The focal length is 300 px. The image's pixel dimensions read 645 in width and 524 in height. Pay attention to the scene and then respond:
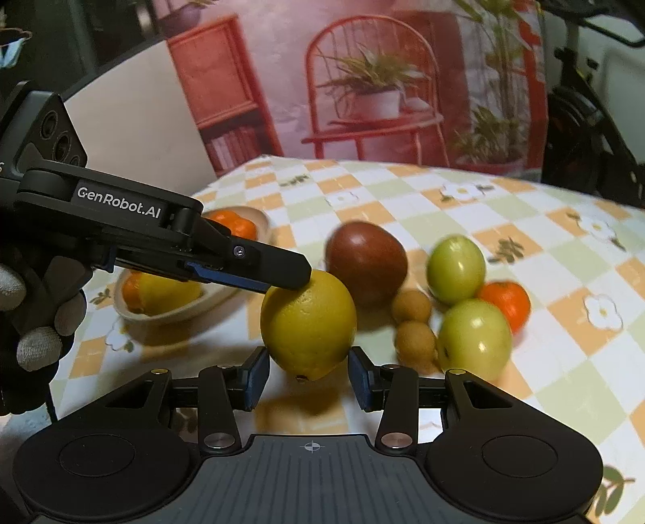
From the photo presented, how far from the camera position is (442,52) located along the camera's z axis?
2.103 ft

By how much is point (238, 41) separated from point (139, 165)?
2.251 ft

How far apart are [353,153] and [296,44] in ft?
1.23

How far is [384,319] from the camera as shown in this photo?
20.9 cm

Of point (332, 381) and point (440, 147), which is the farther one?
point (440, 147)

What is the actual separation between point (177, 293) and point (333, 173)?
31.4cm

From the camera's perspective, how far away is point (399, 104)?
29.54 inches

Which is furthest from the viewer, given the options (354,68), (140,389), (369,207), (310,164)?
(354,68)

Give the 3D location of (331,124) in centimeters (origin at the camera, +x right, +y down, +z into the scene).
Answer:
(6.4, -45.3, 78.1)

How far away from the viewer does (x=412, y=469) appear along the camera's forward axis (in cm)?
4.5

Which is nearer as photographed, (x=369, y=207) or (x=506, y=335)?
(x=506, y=335)

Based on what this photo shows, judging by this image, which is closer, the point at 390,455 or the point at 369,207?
the point at 390,455

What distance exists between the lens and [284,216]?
0.37 metres

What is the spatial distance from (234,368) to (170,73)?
1.18m

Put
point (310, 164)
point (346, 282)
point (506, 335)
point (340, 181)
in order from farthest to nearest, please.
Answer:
point (310, 164) > point (340, 181) > point (346, 282) > point (506, 335)

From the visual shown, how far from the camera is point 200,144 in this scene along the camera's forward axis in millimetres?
1020

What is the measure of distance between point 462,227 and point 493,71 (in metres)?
0.88

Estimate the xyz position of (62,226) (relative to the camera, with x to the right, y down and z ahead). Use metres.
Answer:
(-0.105, -0.024, 0.095)

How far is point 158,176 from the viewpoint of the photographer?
1.07 meters

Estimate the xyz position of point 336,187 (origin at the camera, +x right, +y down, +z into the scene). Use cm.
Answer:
(3.7, -13.1, 40.3)

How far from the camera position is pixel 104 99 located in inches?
32.23

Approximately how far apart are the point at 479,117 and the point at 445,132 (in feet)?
0.49

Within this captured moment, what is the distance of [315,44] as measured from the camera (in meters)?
0.62
